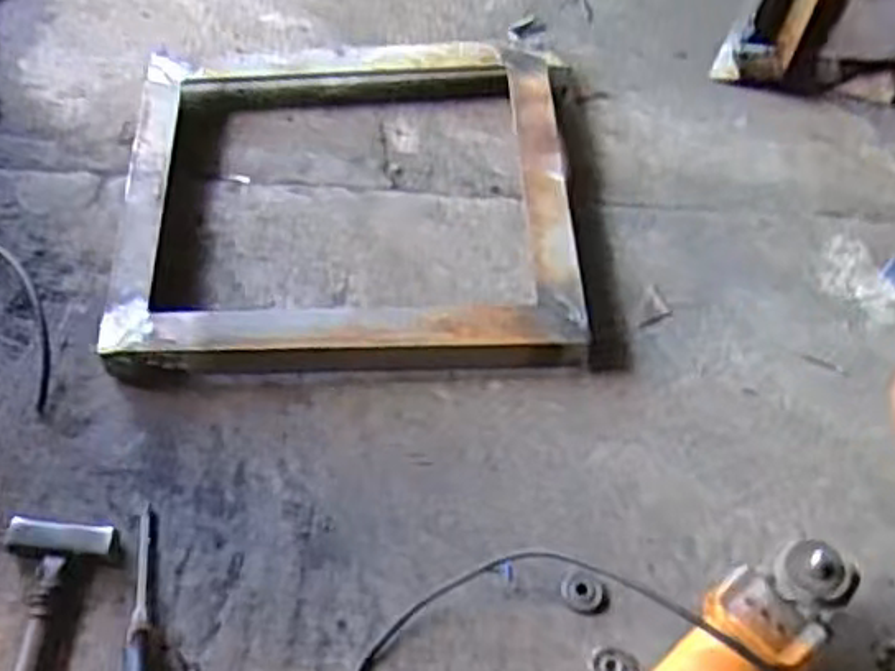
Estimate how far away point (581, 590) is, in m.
0.73
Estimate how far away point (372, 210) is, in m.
0.90
